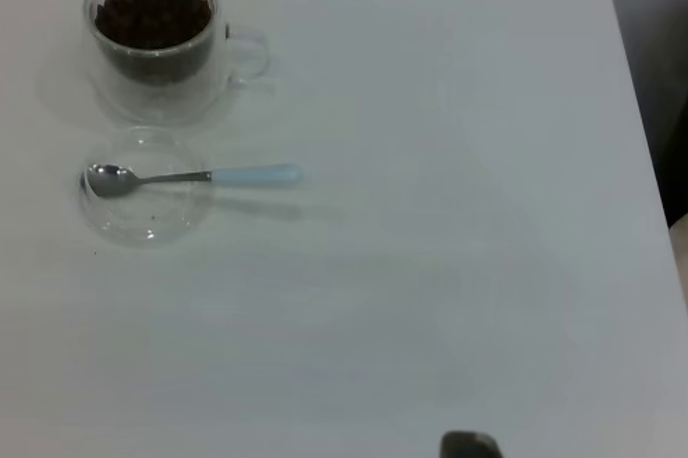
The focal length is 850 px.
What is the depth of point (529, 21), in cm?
66.1
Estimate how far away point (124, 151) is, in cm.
56.3
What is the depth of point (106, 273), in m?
0.517
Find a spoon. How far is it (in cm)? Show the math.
Location: (110, 181)
Edges: (86, 180), (298, 181)
Apparent span = sqrt((298 - 86)^2 + (181 - 180)^2) = 212 px
True span ≈ 13.7 cm
Distance from the camera = focal length * true span / apparent span = 850 * 13.7 / 212 = 54.9 cm
